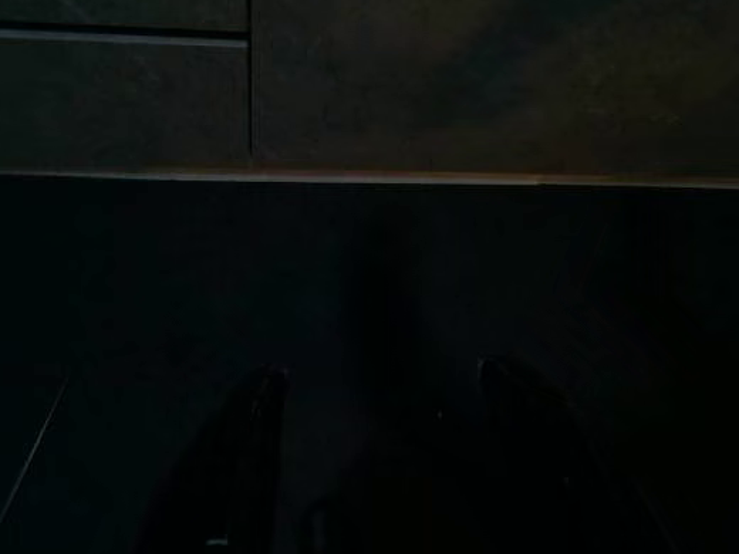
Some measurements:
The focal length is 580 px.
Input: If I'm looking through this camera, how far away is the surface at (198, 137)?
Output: ~51.3 centimetres
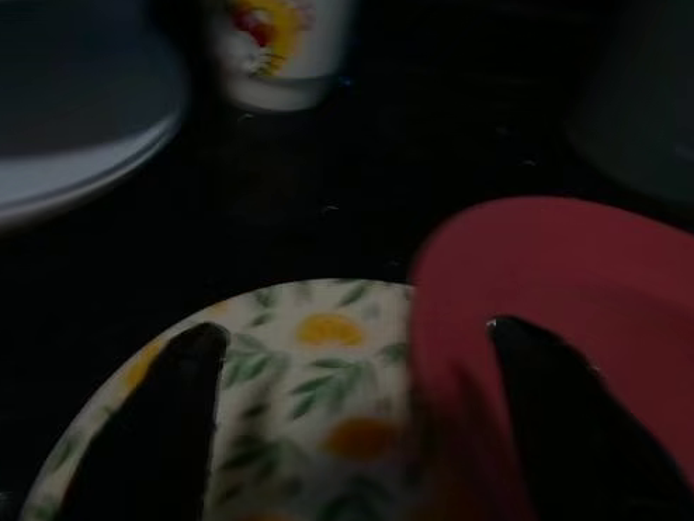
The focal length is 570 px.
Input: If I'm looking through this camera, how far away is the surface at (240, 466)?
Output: ~15.8 centimetres
